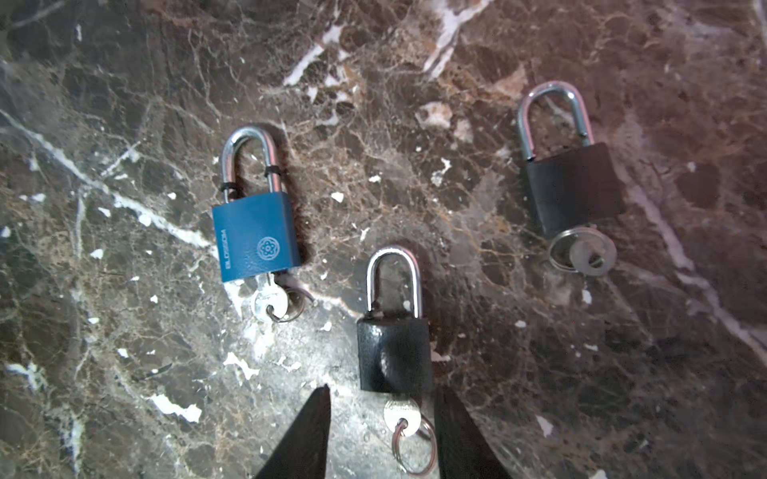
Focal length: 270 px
Query: Which way should the end effector shift to line up with the small key @ column 403, row 408, left or right?
Result: Right
Query: What is the depth gap between the gripper fingertips and the dark padlock @ column 392, row 338, along the approach direction only? In metres, please.
Result: Roughly 0.02 m
Query: In the gripper's own coordinates, how far up or down is the small key @ column 403, row 408 from its approach axis? In metres, please.
Result: Down by 0.03 m
Query: How far should I advance the hand so its fingertips are level with the small key @ column 403, row 408? In metres, please.
Result: Roughly 0.02 m
